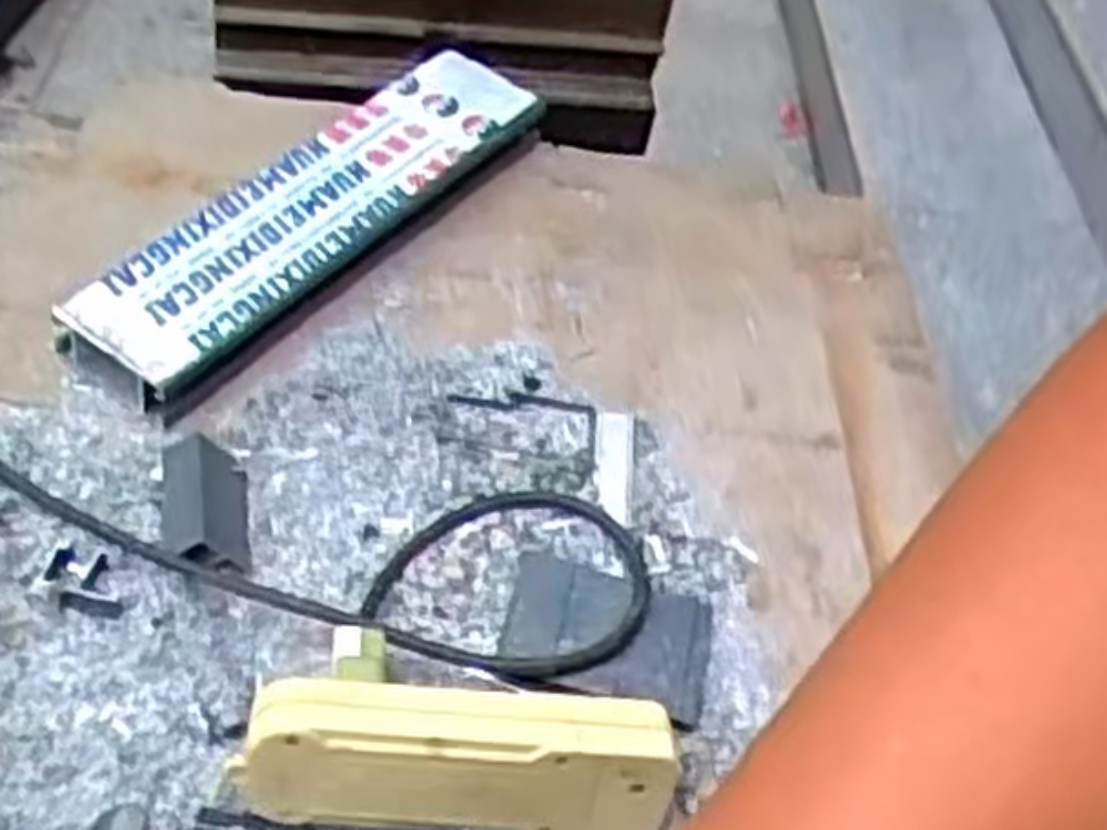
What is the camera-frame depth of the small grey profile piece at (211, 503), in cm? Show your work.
Edges: (206, 437), (206, 566)
Real size across the line of sight: about 5.9 cm
Size in pixels = 566 - 437 = 129 px
Focal length: about 1400 px
Depth = focal length * real size / size in pixels = 1400 * 5.9 / 129 = 64.0 cm
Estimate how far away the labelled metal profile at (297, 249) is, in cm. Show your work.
Edges: (104, 357), (515, 83)
Real size across the line of sight: about 27.8 cm
Size in pixels = sqrt((515 - 104)^2 + (357 - 83)^2) = 494 px
Depth = focal length * real size / size in pixels = 1400 * 27.8 / 494 = 78.8 cm
